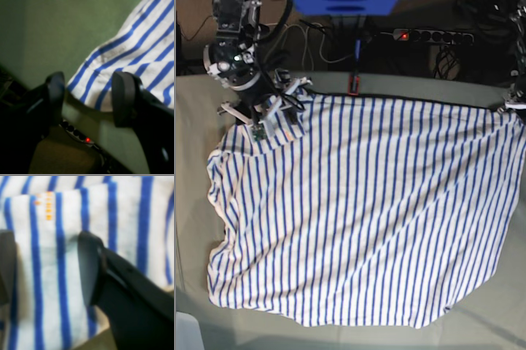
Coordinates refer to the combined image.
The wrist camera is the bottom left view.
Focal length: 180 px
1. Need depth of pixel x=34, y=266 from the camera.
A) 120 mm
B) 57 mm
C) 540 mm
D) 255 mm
A) 120 mm
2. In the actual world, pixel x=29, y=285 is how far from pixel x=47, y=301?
17 mm
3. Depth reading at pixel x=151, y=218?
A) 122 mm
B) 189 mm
A) 122 mm
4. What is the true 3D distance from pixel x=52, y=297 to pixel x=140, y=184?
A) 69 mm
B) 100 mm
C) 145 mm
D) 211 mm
B) 100 mm
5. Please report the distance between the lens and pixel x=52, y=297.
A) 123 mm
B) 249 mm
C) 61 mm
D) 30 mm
A) 123 mm
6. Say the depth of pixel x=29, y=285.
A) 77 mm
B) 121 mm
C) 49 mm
B) 121 mm
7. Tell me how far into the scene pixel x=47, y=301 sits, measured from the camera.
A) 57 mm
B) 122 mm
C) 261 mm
B) 122 mm
